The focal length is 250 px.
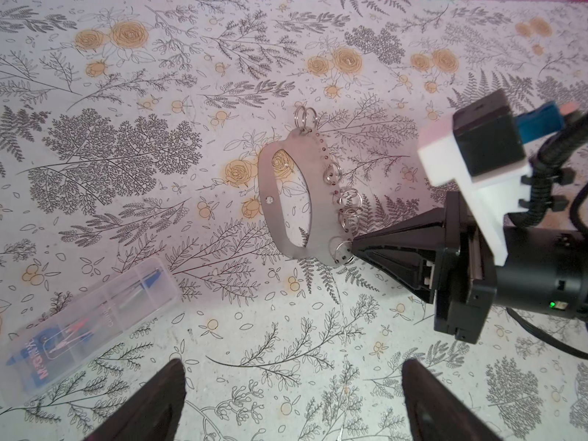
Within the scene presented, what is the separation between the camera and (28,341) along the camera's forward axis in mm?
178

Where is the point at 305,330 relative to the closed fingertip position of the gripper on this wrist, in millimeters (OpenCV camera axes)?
(10, 39, 129)

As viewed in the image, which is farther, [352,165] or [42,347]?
[352,165]

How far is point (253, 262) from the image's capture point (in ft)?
0.76

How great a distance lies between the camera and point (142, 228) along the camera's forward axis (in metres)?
0.23

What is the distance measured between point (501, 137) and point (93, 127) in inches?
13.19

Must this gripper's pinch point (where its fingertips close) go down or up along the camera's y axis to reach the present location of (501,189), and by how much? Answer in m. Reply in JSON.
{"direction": "up", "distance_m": 0.071}

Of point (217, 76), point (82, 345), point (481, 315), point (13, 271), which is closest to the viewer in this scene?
point (481, 315)

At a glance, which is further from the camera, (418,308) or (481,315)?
(418,308)

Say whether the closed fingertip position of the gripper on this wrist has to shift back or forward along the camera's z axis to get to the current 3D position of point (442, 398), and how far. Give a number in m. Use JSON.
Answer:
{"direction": "back", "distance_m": 0.023}

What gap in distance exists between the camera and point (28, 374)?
18.0cm

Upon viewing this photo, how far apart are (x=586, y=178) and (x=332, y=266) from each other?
370 millimetres

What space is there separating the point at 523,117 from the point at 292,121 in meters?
0.21

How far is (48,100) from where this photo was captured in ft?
0.84

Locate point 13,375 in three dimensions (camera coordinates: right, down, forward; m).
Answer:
(-0.213, 0.110, 0.181)

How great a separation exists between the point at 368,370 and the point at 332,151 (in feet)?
0.69

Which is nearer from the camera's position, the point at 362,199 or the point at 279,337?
the point at 279,337

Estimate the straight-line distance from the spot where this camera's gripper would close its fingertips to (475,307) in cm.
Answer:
13.6

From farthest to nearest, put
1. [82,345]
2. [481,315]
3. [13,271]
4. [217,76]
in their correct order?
[217,76] > [13,271] > [82,345] > [481,315]

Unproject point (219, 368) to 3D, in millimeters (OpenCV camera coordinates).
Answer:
(-63, 117, 202)

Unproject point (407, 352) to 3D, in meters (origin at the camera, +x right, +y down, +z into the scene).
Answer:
(0.107, 0.117, 0.227)

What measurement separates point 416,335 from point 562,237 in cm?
13.1

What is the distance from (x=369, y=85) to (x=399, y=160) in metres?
0.10

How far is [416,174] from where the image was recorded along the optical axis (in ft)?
0.95

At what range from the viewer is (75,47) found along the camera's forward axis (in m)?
0.28

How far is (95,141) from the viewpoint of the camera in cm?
24.9

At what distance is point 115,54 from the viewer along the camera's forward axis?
0.928ft
